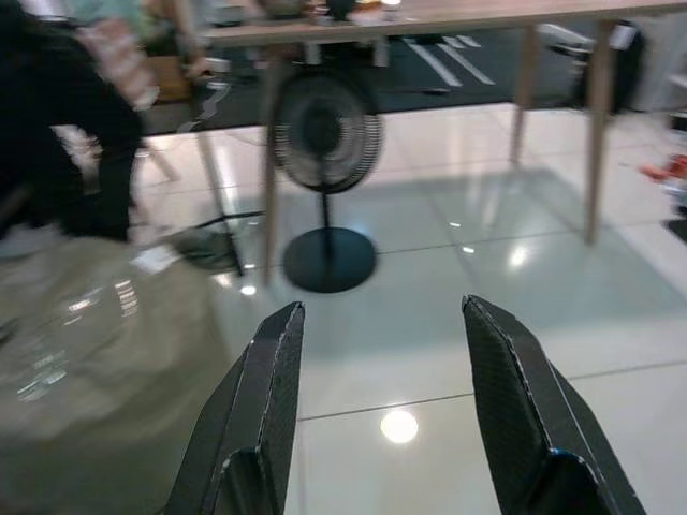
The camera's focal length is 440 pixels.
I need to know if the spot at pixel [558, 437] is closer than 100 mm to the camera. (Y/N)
Y
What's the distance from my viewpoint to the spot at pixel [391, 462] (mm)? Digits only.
866
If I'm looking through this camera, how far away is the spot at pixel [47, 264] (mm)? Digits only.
845
